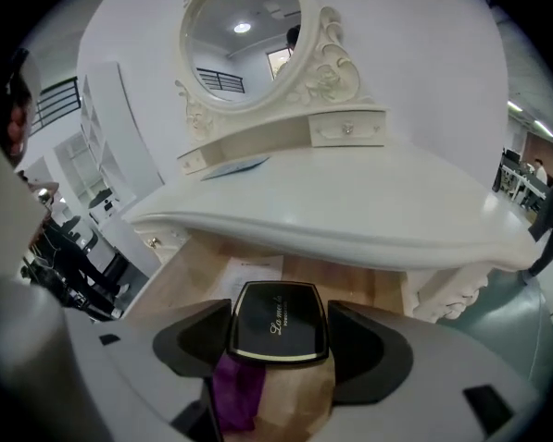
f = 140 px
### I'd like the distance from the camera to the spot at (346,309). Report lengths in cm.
6.6cm

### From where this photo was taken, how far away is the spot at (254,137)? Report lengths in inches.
18.0in

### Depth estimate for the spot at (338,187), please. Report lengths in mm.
137mm

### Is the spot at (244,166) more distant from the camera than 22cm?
yes

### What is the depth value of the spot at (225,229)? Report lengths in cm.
13.0cm

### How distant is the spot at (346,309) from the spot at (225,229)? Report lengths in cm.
11.8cm

